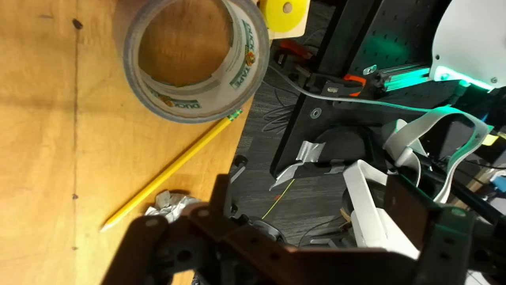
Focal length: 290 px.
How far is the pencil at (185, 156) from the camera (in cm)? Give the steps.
Real size: about 17.7 cm
Edge pixels: (100, 231), (239, 109)
Size in the image = sqrt((239 - 100)^2 + (231 - 109)^2) = 185 px
Depth = focal length * real size / size in the image = 290 * 17.7 / 185 = 27.7 cm
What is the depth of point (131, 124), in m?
0.235
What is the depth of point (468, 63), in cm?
41.7
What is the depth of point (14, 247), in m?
0.250
